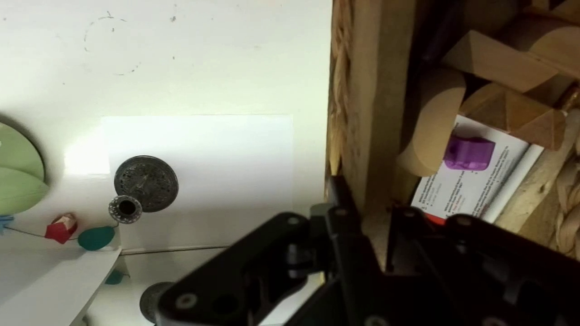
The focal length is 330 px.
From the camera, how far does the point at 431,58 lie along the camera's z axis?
210 millimetres

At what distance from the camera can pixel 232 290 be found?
0.088 meters

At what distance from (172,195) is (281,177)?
174mm

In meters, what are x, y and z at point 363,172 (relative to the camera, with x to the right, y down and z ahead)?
(0.027, 0.003, 0.128)

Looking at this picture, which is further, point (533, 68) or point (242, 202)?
point (242, 202)

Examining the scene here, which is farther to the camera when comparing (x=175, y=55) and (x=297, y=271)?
(x=175, y=55)

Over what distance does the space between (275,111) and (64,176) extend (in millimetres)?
331

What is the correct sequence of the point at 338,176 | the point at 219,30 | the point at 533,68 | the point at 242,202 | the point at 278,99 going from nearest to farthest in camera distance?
the point at 338,176 < the point at 533,68 < the point at 219,30 < the point at 278,99 < the point at 242,202

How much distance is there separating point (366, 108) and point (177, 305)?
0.088 metres

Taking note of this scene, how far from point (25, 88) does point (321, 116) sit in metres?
0.417

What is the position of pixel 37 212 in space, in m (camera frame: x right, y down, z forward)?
(-0.393, 0.074, 0.513)

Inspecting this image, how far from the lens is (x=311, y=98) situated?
1.657ft

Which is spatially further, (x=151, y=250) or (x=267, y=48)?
(x=151, y=250)

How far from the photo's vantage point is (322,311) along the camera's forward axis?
0.083 meters

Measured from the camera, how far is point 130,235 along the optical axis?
54.2 cm

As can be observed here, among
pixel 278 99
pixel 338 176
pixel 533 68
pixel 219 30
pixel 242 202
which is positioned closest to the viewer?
pixel 338 176

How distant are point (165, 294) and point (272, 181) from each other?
45.7 centimetres

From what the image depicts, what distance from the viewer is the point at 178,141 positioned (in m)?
0.504

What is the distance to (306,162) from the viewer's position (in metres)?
0.539

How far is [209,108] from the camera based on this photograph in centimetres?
49.4

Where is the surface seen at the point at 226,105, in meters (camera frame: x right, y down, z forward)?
(-0.098, -0.087, 0.495)

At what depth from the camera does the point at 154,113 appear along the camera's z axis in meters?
0.487

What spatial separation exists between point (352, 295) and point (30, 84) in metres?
0.549
